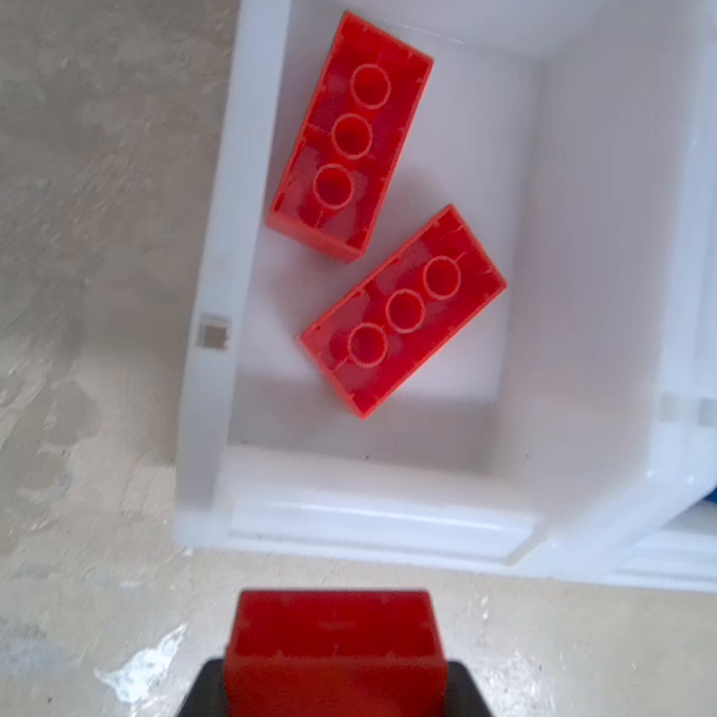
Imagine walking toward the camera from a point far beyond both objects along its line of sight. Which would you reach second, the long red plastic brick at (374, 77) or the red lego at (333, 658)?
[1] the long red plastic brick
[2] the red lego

[2]

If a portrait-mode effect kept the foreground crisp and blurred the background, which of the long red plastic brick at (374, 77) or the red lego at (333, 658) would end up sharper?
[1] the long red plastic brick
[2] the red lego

[2]

